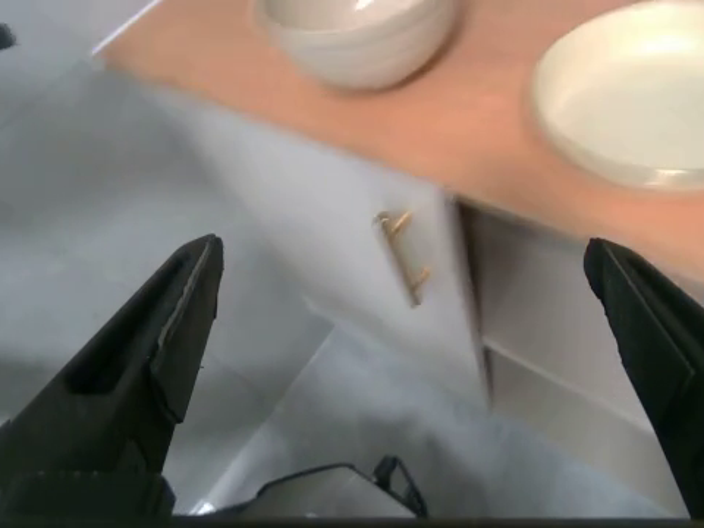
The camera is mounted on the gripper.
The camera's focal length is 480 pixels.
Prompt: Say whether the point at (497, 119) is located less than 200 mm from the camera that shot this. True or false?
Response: False

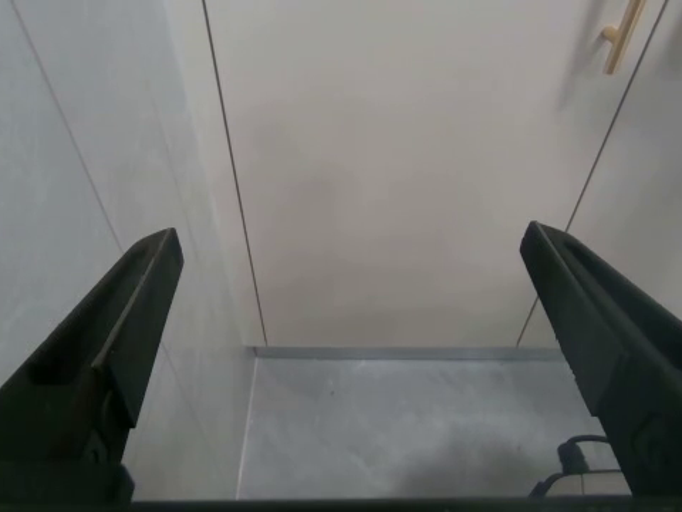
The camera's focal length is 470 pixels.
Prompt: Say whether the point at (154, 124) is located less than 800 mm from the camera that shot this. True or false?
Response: True

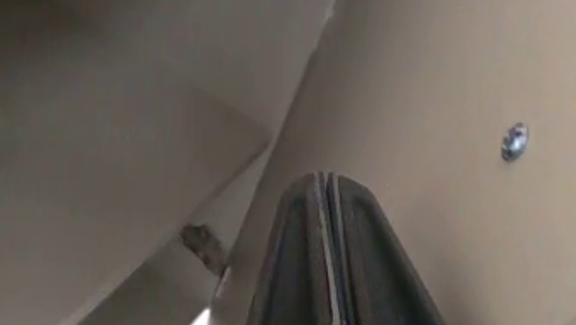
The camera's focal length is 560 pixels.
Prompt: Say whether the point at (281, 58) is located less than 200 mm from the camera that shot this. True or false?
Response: False

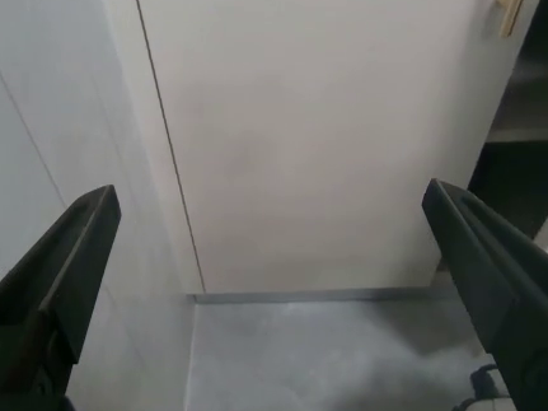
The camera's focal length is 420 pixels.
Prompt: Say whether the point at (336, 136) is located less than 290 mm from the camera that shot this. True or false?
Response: False

